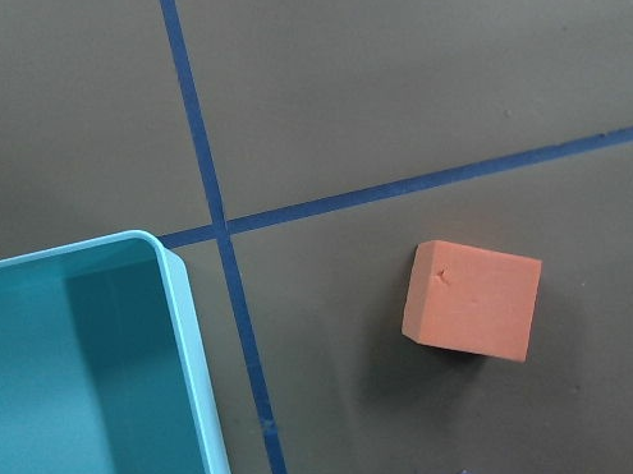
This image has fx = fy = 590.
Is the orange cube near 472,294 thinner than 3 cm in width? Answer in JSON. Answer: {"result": false}
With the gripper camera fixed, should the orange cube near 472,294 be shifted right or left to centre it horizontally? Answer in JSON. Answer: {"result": "left"}
